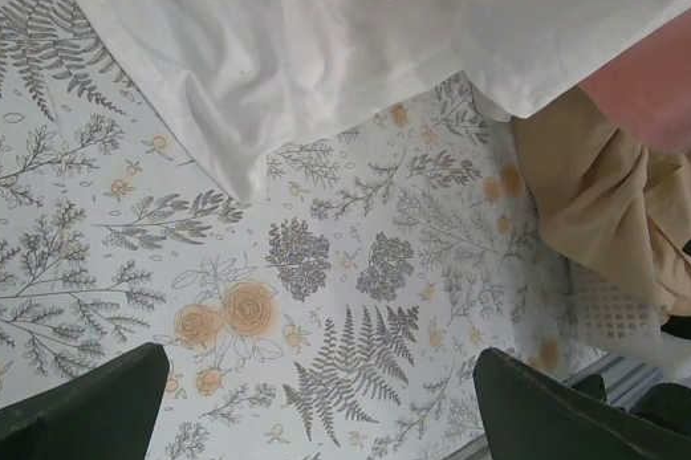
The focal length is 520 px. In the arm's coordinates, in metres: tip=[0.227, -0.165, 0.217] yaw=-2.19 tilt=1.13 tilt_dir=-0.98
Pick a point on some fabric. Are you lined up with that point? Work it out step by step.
Fabric: at (253, 57)
Going straight down, the gripper lands at: (114, 356)
Error right in the image ~ 0.069 m
Error up in the image ~ 0.203 m
Image right, in the arm's axes = (cos(yaw), sin(yaw)) = (cos(-2.19), sin(-2.19)) = (-0.580, -0.814)
Image up, in the arm's axes = (-sin(yaw), cos(yaw)) = (0.814, -0.580)
Move = error right * image right + error up * image up = 0.069 * (-0.580, -0.814) + 0.203 * (0.814, -0.580) = (0.125, -0.174) m
New position = tip + move = (0.227, -0.165) + (0.125, -0.174) = (0.352, -0.339) m
Length of the move = sqrt(0.125**2 + (-0.174)**2) = 0.214 m
Lined up (within 0.02 m)? 0.214 >= 0.02, so no
